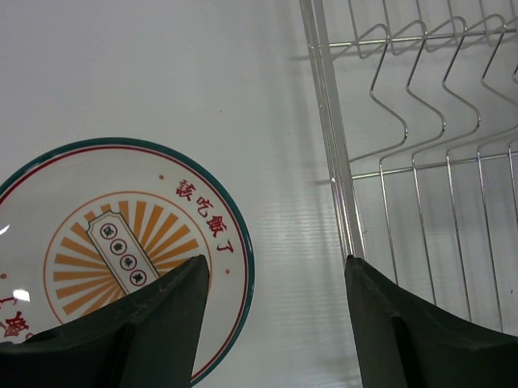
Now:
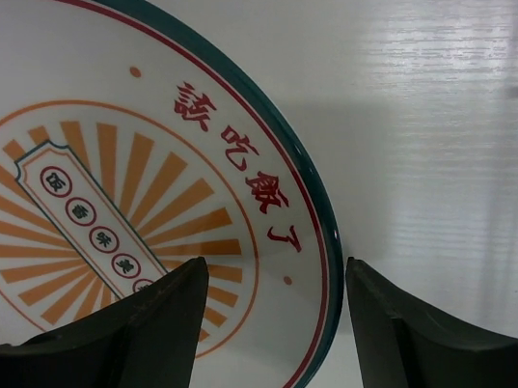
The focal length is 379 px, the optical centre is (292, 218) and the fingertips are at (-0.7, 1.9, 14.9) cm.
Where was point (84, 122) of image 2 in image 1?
[130, 201]
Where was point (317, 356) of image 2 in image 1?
[243, 316]
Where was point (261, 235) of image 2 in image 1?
[213, 249]
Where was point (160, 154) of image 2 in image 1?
[165, 214]
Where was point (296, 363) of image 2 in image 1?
[235, 319]
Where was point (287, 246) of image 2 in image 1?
[226, 252]
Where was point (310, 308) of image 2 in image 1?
[239, 287]
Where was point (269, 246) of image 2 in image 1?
[217, 254]
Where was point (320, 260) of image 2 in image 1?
[243, 257]
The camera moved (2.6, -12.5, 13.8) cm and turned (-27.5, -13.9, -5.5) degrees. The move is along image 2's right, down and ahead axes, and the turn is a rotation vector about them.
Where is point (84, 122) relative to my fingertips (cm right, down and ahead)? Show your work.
In image 1: (130, 201)
Lens distortion: small
With the camera's turn undone = (130, 201) rotated by (27.5, 13.9, 5.5) degrees = (227, -6)
Disparity in x = 227 - 84 = 143 px
Pixels from centre = 227 - 292 = -65 px
Depth = (focal length * move right - pixels from centre * move ahead) / disparity = (379 * 2.6 - (-65) * 13.8) / 143 = (985.4 - (-897)) / 143 = 1882.4 / 143 = 13.2 cm
Right of the camera = (x - centre x) * depth / focal length = (84 - 292) * 13.2 / 379 = -7.2 cm
Down from the camera = (y - centre y) * depth / focal length = (122 - 218) * 13.2 / 379 = -3.3 cm
From the fingertips = (right, down, depth) - fingertips = (-7.2, -3.3, 13.2) - (-0.7, 1.9, 14.9) = (-6.5, -5.2, -1.7) cm
Between the fingers? no
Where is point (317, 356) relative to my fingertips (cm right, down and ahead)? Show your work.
In image 1: (243, 316)
Lens distortion: small
With the camera's turn undone = (243, 316) rotated by (27.5, 13.9, 5.5) degrees = (337, 129)
Disparity in y = 129 - 356 = -227 px
Pixels from centre = 129 - 218 = -89 px
Depth = (focal length * move down - pixels from centre * move ahead) / disparity = (379 * (-12.5) - (-89) * 13.8) / (-227) = (-4737.5 - (-1228.2)) / (-227) = -3509.3 / (-227) = 15.5 cm
Right of the camera = (x - centre x) * depth / focal length = (317 - 292) * 15.5 / 379 = 1.0 cm
Down from the camera = (y - centre y) * depth / focal length = (356 - 218) * 15.5 / 379 = 5.6 cm
From the fingertips = (right, down, depth) - fingertips = (1.0, 5.6, 15.5) - (-0.7, 1.9, 14.9) = (1.7, 3.7, 0.6) cm
Between the fingers? no
